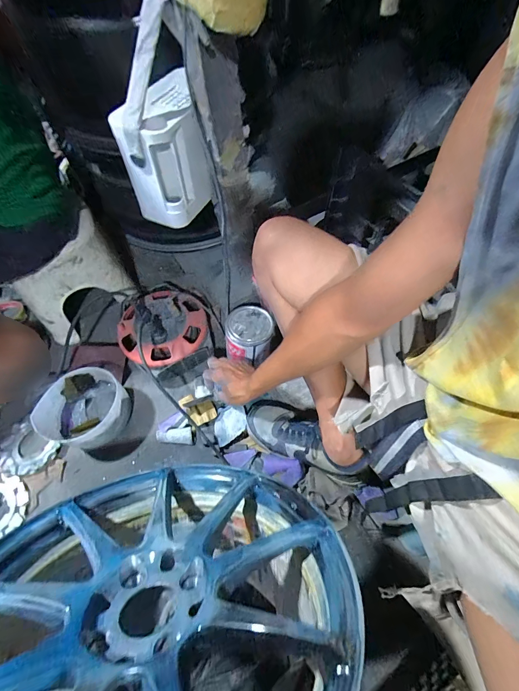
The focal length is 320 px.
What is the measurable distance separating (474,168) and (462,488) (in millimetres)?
284

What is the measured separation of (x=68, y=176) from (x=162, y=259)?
1.112 feet

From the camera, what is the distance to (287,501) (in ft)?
1.449

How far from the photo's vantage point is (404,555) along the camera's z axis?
1.910 feet

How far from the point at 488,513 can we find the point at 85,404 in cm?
71.9

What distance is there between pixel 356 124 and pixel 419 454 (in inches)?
42.85

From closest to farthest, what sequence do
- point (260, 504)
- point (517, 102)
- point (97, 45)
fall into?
point (517, 102) < point (260, 504) < point (97, 45)

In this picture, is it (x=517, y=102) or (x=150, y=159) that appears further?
(x=150, y=159)

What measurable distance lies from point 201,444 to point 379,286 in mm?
516

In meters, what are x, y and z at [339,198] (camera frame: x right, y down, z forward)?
(0.170, -0.309, 0.699)

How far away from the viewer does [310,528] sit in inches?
14.85

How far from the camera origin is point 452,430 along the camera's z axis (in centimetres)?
30.8

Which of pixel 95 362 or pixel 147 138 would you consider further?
pixel 95 362

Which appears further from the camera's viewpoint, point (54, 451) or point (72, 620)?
point (54, 451)

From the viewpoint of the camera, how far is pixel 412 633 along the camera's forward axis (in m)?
0.517

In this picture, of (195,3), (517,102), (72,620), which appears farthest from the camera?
(195,3)

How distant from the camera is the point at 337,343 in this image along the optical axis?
0.416 meters

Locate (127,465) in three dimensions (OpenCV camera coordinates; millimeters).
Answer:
(-276, 255, 673)

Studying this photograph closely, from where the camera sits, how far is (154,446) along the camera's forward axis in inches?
27.37

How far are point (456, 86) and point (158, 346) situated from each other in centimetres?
97.6

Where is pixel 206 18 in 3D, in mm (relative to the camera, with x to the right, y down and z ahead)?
(-56, -346, 366)

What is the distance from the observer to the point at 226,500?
44.1cm

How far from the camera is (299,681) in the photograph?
1.363 feet
